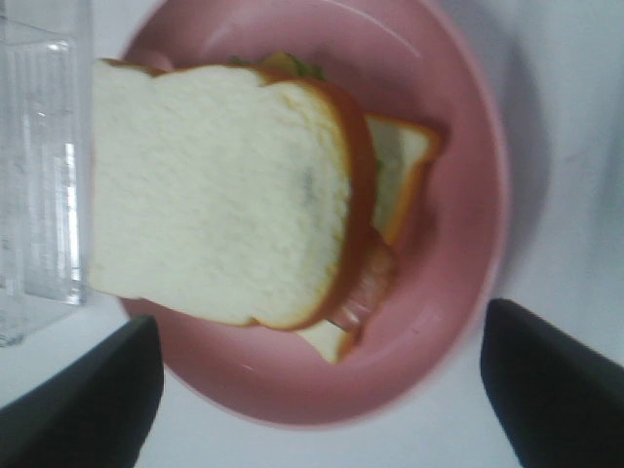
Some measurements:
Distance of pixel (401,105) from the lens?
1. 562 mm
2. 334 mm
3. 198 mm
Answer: 3.
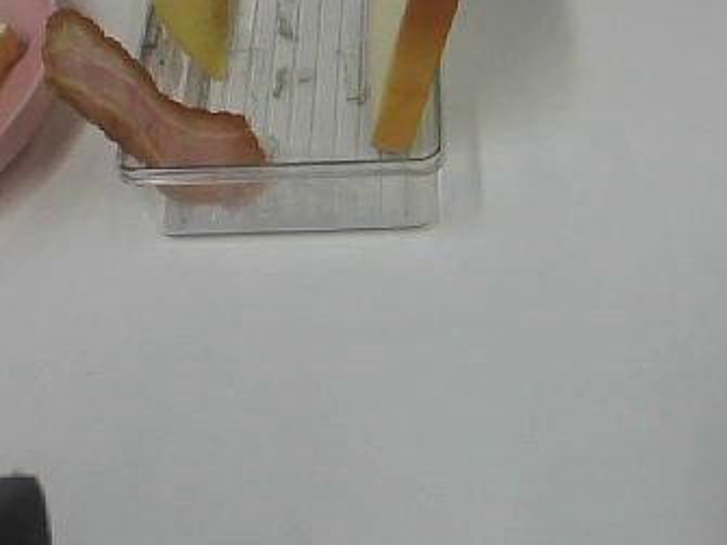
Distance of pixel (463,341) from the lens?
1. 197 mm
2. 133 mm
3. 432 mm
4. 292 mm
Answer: 3.
